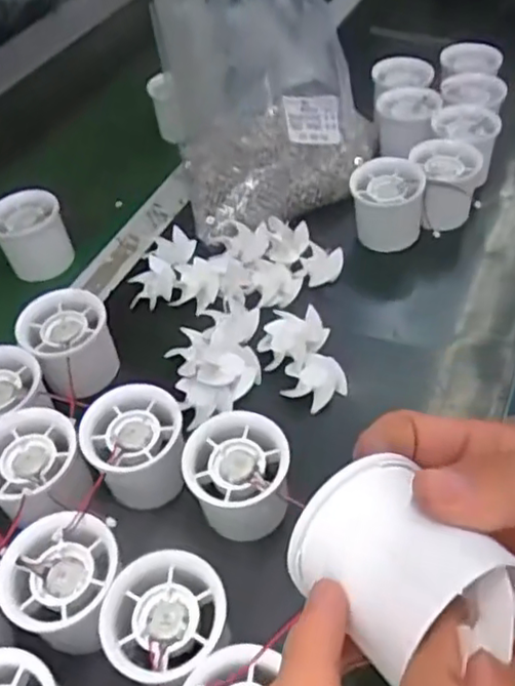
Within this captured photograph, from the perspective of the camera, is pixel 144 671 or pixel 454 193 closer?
pixel 144 671

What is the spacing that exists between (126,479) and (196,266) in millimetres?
187

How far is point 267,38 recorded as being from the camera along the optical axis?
0.50 metres

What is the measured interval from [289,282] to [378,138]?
0.653 ft

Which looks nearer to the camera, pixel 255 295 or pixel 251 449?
pixel 251 449

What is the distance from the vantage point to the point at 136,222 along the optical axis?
0.57m

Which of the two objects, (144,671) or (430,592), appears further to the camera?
(144,671)

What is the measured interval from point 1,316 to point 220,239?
40.1 centimetres

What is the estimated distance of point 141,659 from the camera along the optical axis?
299 mm

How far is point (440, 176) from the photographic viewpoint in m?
0.51

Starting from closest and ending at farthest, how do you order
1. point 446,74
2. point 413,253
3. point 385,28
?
point 413,253
point 446,74
point 385,28

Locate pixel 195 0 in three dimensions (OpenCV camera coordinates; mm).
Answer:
(-49, -271, 509)

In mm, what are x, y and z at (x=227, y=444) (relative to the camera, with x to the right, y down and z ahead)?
(-17, 56, 362)

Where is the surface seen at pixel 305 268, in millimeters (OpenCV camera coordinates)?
(37, -58, 499)

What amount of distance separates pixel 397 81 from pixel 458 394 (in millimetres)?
331

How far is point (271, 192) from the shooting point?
0.53m

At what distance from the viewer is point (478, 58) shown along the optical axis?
0.61 m

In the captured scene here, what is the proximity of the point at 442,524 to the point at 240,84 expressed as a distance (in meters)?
0.45

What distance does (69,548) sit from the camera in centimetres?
33.5

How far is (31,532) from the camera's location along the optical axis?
334mm

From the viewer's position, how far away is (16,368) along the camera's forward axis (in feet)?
1.35

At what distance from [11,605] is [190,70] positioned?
426 millimetres

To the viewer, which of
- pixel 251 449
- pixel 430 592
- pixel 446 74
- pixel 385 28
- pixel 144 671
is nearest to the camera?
pixel 430 592
